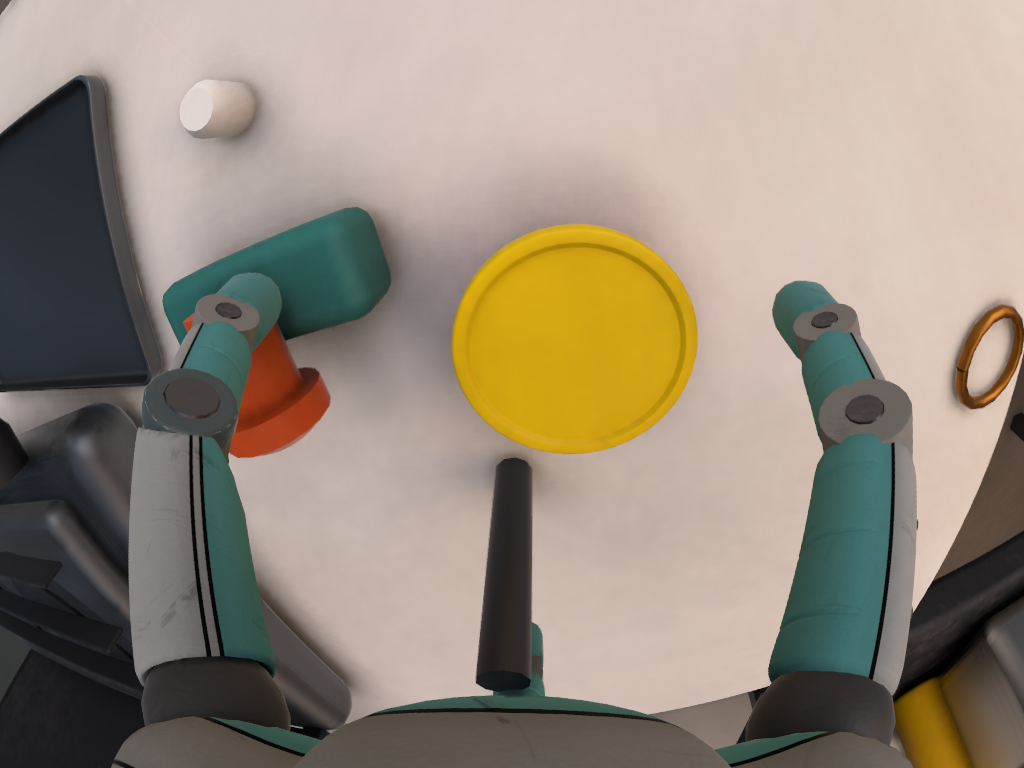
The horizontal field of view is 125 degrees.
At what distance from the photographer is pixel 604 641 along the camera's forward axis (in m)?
0.368

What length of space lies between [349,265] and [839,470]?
0.169 meters

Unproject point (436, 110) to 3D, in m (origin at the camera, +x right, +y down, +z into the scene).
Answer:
(-0.033, -0.119, 0.179)

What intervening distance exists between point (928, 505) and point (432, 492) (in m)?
0.418

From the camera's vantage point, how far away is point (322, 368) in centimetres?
24.3

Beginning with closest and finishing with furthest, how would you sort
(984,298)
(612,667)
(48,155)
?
(48,155) → (984,298) → (612,667)

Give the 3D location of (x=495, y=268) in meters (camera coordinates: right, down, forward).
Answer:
(-0.006, -0.040, 0.159)

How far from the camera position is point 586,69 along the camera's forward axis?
168 millimetres

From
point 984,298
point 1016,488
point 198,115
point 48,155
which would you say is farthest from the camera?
point 1016,488

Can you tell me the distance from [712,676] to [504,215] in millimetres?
502

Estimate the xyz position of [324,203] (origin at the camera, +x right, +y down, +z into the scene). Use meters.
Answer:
(-0.089, -0.086, 0.200)

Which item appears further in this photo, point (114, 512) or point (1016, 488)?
point (1016, 488)

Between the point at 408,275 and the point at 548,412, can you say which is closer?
the point at 548,412

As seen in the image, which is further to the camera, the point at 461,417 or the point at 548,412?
the point at 461,417

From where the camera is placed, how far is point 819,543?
6.3cm

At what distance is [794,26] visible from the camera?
0.479ft

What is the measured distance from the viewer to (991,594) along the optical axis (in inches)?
14.54

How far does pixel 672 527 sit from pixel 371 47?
325 mm

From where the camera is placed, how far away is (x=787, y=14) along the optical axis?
0.143 metres

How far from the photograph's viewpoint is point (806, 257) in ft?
0.663

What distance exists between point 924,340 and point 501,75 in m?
0.291

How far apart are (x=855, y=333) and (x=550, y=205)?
139 mm

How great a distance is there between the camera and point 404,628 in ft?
1.205
